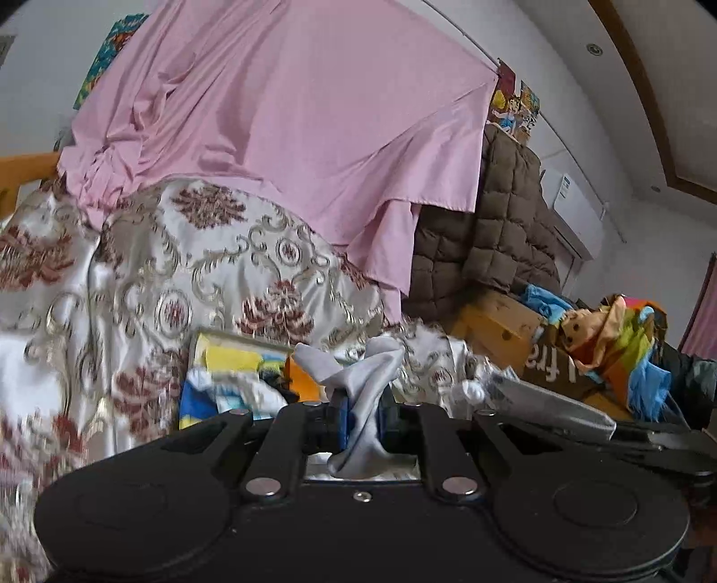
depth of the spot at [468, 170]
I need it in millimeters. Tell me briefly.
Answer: From the viewpoint of this photo, the spot at [468, 170] is 891 mm away.
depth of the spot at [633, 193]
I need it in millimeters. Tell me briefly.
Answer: From the viewpoint of this photo, the spot at [633, 193] is 2282 mm away.
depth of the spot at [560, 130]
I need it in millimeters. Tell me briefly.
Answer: From the viewpoint of this photo, the spot at [560, 130] is 1567 mm away.
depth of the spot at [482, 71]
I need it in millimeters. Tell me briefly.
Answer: From the viewpoint of this photo, the spot at [482, 71] is 1156 mm away.
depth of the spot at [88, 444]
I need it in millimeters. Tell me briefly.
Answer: From the viewpoint of this photo, the spot at [88, 444] is 192 mm away.
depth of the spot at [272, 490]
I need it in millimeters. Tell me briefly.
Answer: From the viewpoint of this photo, the spot at [272, 490] is 58 mm away.
